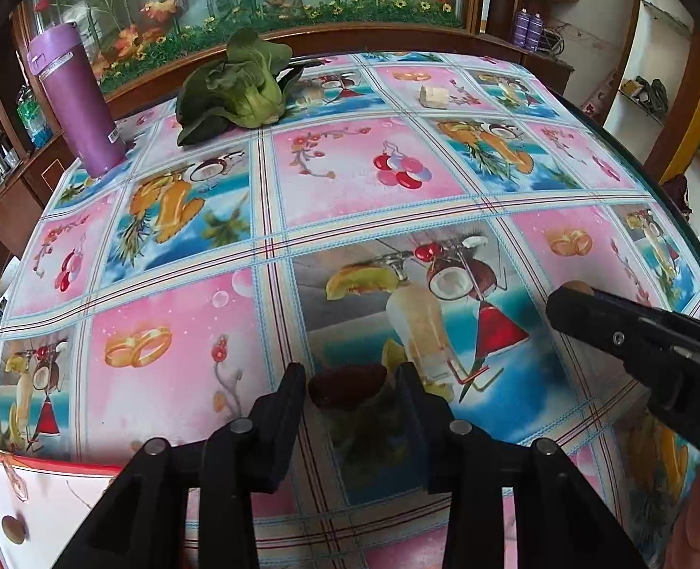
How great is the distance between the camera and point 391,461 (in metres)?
0.11

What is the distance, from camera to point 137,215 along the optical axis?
19.2 cm

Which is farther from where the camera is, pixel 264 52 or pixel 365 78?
pixel 365 78

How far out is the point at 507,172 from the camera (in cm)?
20.7

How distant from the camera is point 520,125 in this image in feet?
0.87

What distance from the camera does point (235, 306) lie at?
0.14m

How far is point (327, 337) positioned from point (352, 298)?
0.02m

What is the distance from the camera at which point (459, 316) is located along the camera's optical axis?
0.14 m

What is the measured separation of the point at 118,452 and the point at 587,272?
308 mm

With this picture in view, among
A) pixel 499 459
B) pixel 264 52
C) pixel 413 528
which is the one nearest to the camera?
pixel 499 459

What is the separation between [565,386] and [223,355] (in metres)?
0.18

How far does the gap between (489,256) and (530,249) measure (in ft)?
0.11

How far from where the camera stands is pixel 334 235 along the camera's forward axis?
169 mm

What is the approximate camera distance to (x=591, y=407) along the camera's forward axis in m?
0.11

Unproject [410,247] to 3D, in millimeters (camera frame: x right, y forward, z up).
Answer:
(34, 163, 21)

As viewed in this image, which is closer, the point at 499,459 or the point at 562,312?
the point at 499,459

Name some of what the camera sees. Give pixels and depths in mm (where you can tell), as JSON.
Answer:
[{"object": "dark red date", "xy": [347, 389], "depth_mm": 112}, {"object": "bok choy", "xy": [232, 96], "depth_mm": 210}, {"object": "small brown fruit", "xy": [13, 528]}, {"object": "red tray", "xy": [40, 466]}, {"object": "purple bottle", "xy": [77, 96]}, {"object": "pale cube", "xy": [433, 96], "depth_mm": 258}]

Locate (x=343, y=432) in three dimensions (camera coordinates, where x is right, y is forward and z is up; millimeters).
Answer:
(-3, 113, -62)
